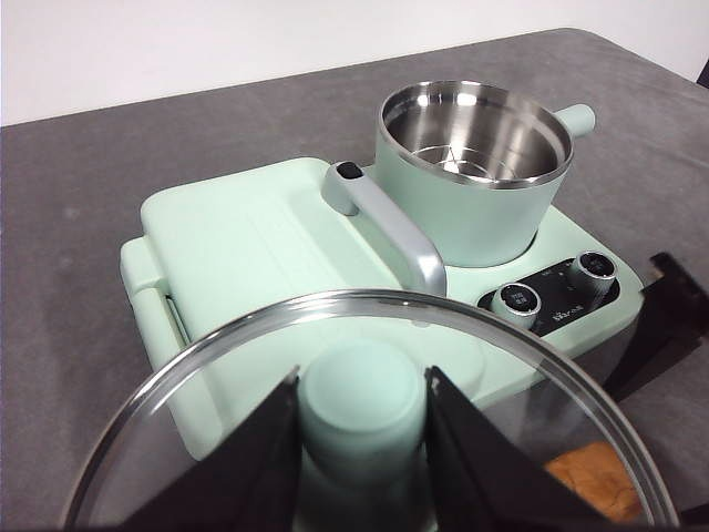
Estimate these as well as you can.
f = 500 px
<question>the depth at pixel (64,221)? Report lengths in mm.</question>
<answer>Approx. 492 mm</answer>
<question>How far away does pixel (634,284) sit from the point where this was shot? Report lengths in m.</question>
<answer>Approx. 0.416 m</answer>
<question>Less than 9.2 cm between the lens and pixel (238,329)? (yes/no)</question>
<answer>No</answer>
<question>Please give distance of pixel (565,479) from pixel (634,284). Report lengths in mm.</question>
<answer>Approx. 317 mm</answer>
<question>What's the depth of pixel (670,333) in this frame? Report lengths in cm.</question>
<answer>Approx. 29.5 cm</answer>
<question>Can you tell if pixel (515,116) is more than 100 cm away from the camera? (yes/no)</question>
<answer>No</answer>
